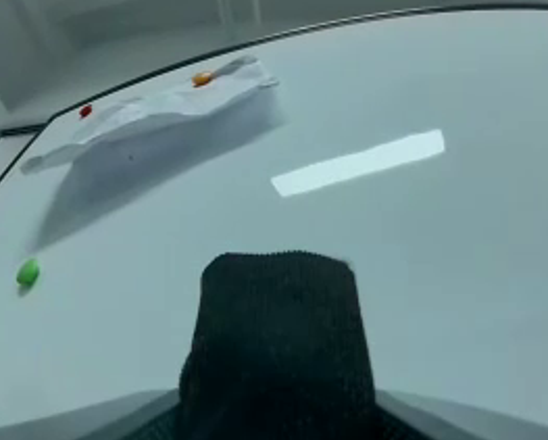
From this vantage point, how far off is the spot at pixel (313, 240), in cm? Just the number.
18
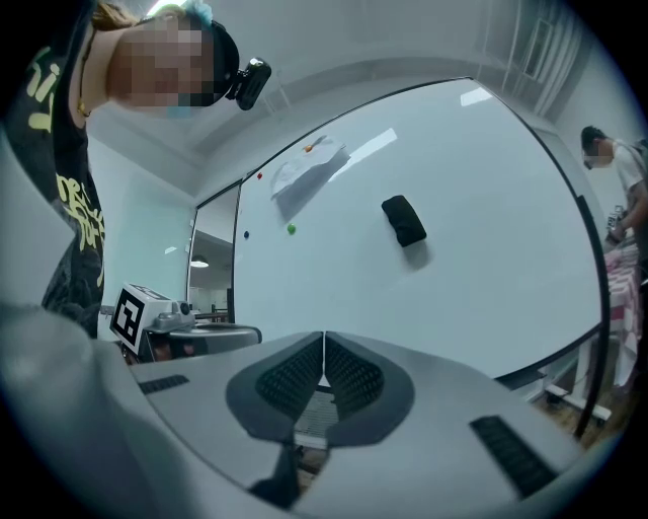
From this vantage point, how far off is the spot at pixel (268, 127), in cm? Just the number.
146
